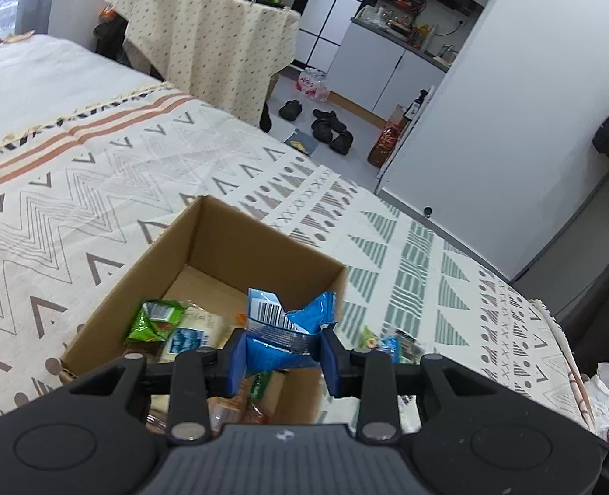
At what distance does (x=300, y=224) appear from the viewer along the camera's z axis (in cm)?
48.9

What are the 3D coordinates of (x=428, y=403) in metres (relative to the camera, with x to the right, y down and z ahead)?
(0.035, 0.043, 0.078)

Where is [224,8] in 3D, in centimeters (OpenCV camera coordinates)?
(-18.6, -59.3, 62.7)

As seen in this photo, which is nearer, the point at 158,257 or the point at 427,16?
the point at 158,257

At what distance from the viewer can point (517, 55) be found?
0.999m

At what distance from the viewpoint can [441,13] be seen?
7.077ft

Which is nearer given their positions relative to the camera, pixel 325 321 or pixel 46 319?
pixel 325 321

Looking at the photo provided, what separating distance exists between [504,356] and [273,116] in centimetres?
178.4

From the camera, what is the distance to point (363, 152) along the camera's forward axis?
6.528ft

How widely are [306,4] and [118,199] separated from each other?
3.214 m

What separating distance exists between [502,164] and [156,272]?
1.555 meters

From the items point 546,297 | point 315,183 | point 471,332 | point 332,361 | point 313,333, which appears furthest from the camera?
point 546,297

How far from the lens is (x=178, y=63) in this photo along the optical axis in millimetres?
687

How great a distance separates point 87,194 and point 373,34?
8.385 feet

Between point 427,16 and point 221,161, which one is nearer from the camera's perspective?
point 221,161

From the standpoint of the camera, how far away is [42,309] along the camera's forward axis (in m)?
0.227

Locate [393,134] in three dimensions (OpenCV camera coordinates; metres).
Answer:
(0.528, -0.668, 1.787)

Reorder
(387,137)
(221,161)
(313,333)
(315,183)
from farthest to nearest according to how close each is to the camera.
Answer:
(387,137)
(315,183)
(221,161)
(313,333)

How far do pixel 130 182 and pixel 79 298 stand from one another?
203mm

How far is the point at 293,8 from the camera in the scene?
2595 mm

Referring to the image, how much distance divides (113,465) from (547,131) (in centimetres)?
167.9

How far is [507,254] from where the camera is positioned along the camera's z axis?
58.94 inches

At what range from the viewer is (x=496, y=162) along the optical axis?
4.308 feet
